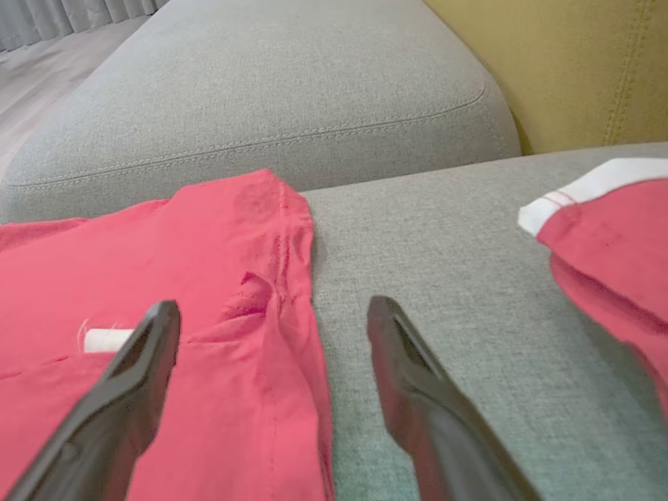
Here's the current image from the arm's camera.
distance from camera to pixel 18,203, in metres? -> Somewhere near 0.445 m.
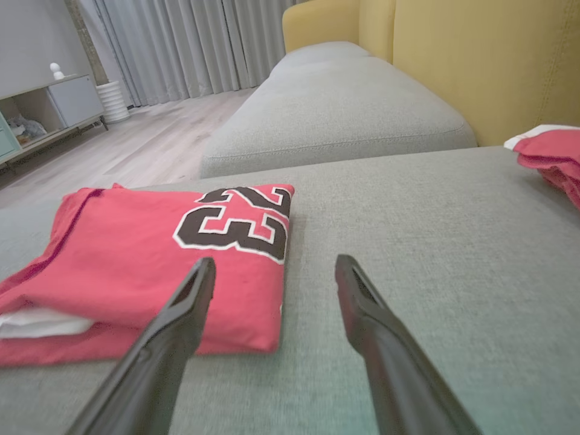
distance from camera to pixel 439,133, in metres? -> Somewhere near 0.554 m.
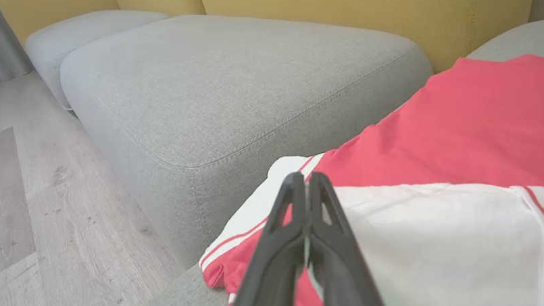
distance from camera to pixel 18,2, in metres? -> Somewhere near 2.182 m.
